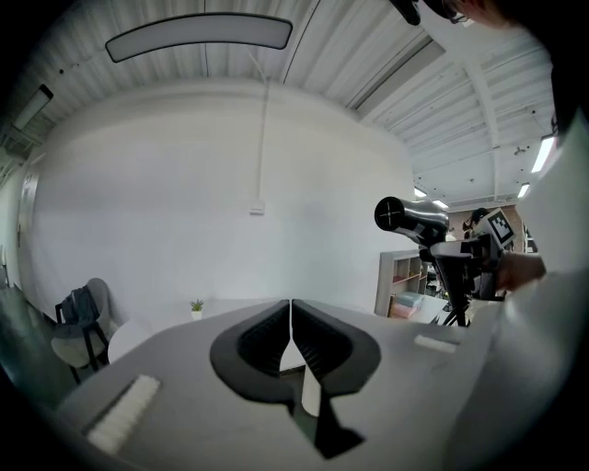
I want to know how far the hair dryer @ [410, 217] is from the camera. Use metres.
About 0.157 m.
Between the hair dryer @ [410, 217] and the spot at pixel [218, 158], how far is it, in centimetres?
About 99.7 cm.
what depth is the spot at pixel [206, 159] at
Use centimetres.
About 73.9 cm.
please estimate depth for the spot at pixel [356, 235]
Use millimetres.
About 1082 mm.
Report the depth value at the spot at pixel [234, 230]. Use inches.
About 31.2 in.
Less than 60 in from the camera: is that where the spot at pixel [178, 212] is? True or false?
True.
